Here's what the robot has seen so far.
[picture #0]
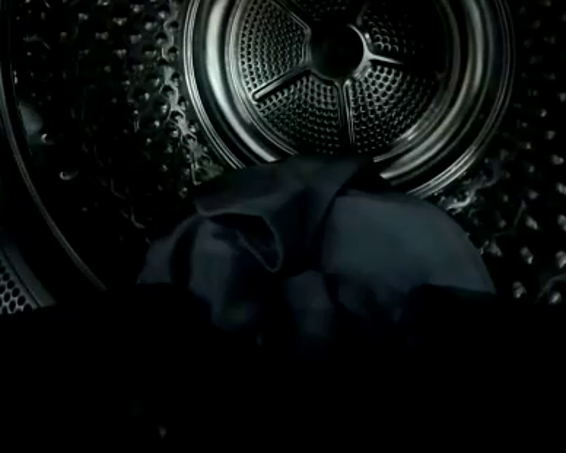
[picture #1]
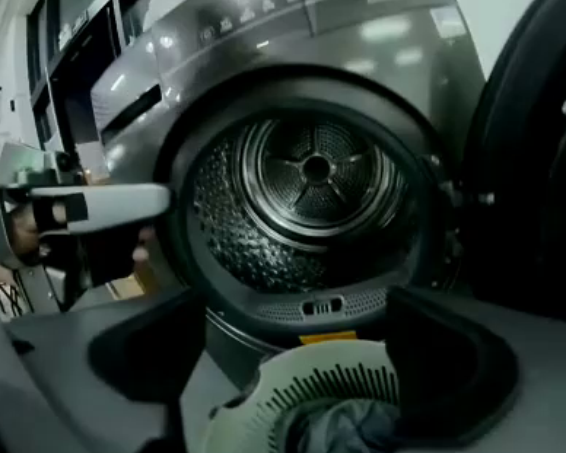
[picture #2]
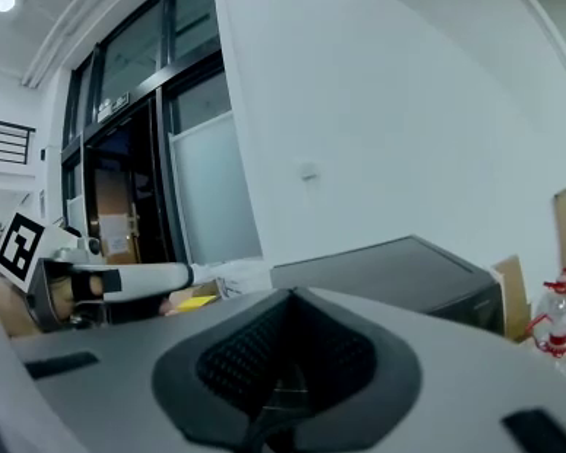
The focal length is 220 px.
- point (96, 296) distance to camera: 16.0cm.
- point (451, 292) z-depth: 28.2cm.
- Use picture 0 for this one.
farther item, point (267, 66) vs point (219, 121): Point (219, 121).
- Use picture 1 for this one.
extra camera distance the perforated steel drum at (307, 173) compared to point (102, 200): 59.6cm.
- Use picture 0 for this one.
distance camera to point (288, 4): 25.4cm.
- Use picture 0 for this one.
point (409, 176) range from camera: 34.0cm.
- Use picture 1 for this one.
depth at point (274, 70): 20.1cm.
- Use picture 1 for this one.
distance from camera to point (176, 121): 24.9cm.
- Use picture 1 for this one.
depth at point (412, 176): 23.7cm.
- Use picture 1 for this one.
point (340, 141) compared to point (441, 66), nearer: Point (441, 66).
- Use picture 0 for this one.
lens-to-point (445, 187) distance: 30.5cm.
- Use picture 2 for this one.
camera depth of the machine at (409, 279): 38.9cm.
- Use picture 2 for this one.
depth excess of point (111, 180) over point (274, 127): 147.6cm.
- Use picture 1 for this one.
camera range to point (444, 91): 17.1cm.
